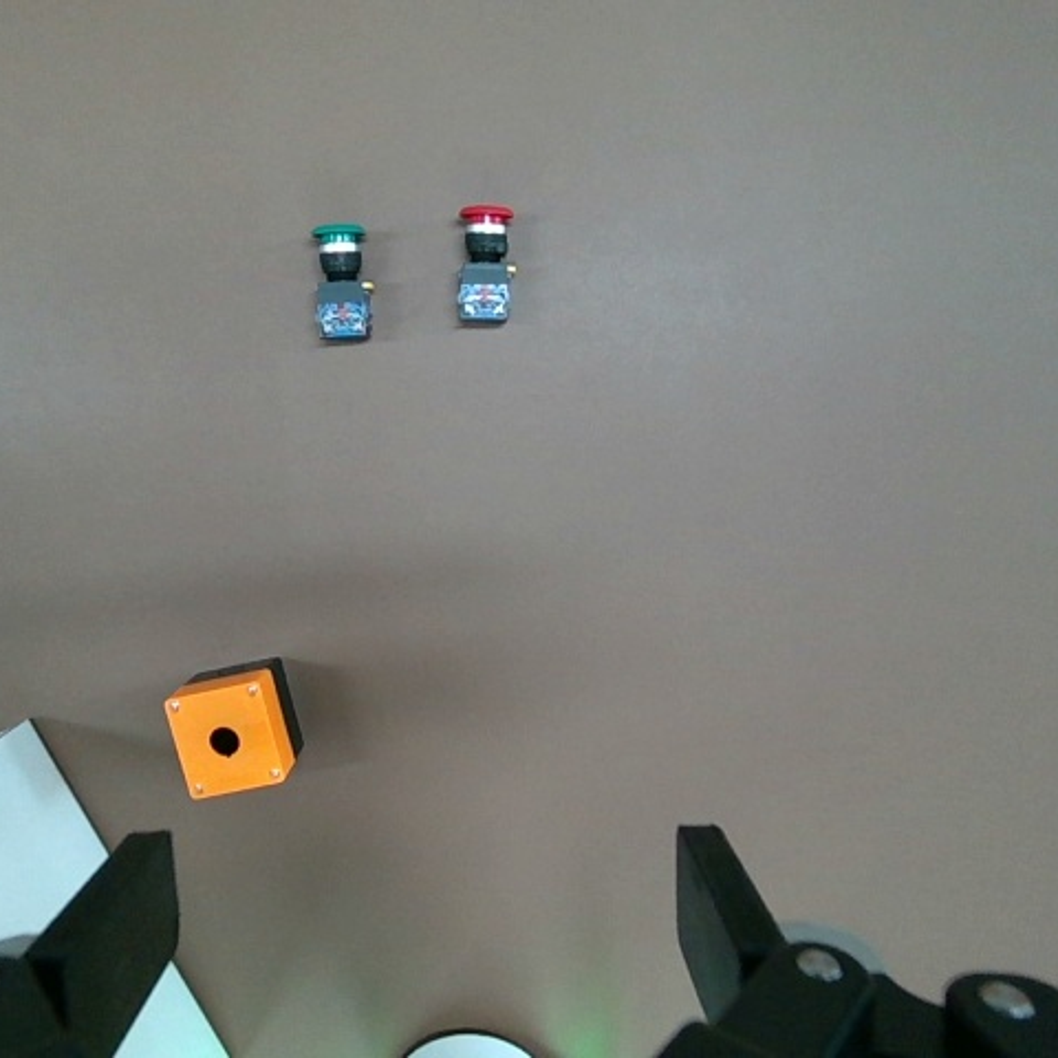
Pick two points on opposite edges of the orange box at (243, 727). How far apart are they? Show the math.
Physical span ≈ 8.8 cm
Edges: (174, 746), (293, 714)
Span in the image = sqrt((293 - 174)^2 + (746 - 714)^2) = 123 px
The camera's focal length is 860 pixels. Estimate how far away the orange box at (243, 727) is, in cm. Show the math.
Depth = focal length * physical span / span in the image = 860 * 8.8 / 123 = 61.5 cm
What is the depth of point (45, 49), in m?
0.606
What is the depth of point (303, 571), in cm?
66.0
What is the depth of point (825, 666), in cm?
65.9
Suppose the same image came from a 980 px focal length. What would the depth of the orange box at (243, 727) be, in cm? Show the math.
Depth = focal length * physical span / span in the image = 980 * 8.8 / 123 = 70.1 cm
